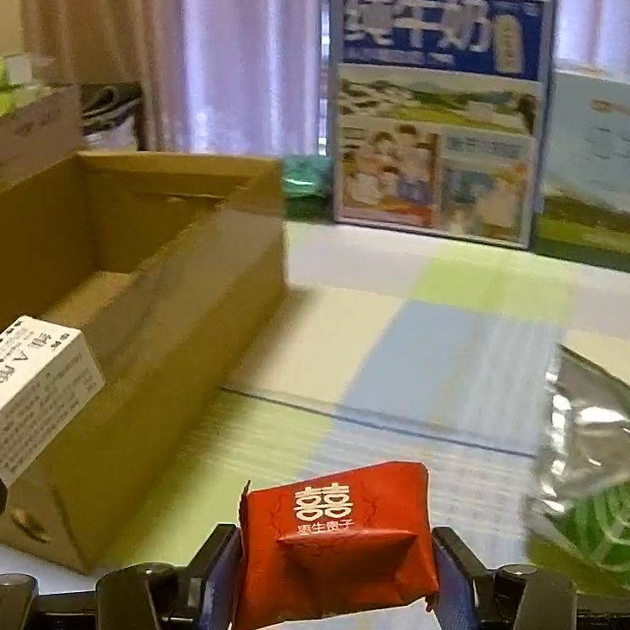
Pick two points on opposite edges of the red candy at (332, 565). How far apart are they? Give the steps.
Actual size ≈ 3.1 cm
Edge pixels: (317, 478), (341, 615)
Apparent size = √((341 - 317)² + (615 - 478)²) = 139 px
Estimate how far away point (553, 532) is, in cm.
30.9
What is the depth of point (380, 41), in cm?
57.4
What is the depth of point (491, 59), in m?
0.552
